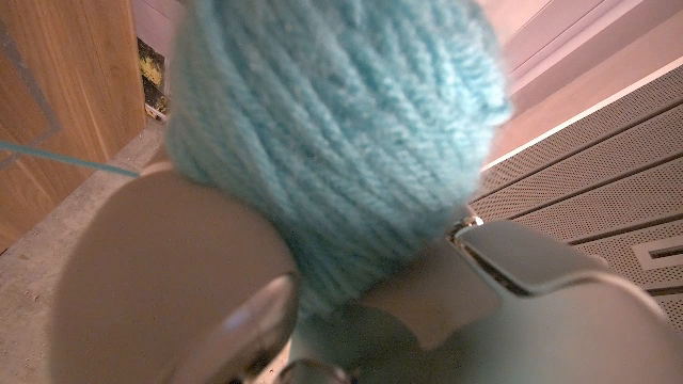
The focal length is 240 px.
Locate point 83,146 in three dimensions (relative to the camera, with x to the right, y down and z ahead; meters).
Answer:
(-0.678, -0.137, 0.620)

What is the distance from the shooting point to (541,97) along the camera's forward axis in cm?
42.1

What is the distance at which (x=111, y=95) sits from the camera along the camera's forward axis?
2.019ft

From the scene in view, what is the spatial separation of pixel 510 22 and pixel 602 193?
0.809 metres

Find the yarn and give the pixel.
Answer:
(332, 139)

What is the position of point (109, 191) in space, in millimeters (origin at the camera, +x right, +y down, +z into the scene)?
(-706, -34, 717)

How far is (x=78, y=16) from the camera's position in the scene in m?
0.452

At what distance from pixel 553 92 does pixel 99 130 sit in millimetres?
1049

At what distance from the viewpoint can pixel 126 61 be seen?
0.604 metres

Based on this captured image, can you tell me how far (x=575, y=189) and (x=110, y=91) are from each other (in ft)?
4.957

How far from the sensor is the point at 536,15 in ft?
1.155

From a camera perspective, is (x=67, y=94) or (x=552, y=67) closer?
(x=552, y=67)

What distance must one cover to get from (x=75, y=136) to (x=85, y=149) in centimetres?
6.3

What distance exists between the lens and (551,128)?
450 millimetres

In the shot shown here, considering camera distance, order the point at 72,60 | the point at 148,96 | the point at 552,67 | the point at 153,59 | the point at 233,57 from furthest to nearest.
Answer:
1. the point at 148,96
2. the point at 153,59
3. the point at 72,60
4. the point at 552,67
5. the point at 233,57

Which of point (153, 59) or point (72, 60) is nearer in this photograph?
point (72, 60)

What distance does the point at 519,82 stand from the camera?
0.415 meters

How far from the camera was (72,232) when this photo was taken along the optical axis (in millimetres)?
654
